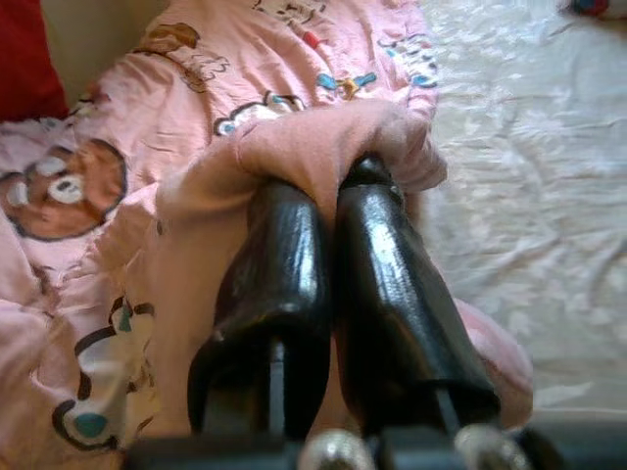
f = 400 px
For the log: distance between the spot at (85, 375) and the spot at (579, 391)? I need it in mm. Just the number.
477
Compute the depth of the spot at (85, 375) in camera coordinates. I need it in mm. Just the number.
386
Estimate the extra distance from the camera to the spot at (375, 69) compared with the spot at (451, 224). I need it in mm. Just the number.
235
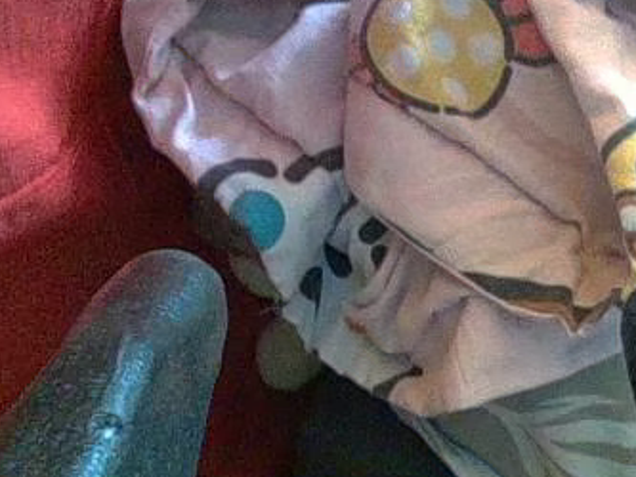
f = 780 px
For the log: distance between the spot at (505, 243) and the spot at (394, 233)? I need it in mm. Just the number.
55
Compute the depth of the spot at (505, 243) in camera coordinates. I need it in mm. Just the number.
312
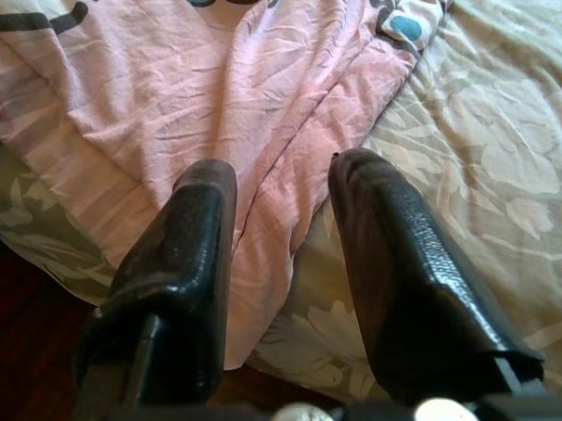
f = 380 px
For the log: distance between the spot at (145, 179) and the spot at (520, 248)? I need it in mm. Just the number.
253
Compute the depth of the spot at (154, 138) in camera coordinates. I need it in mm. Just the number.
259
